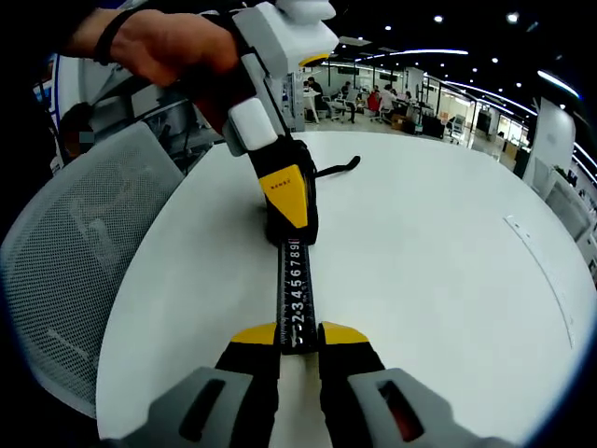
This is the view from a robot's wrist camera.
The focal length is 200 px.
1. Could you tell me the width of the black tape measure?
0.022 m, roughly.
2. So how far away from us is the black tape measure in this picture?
Estimated at 0.112 m.
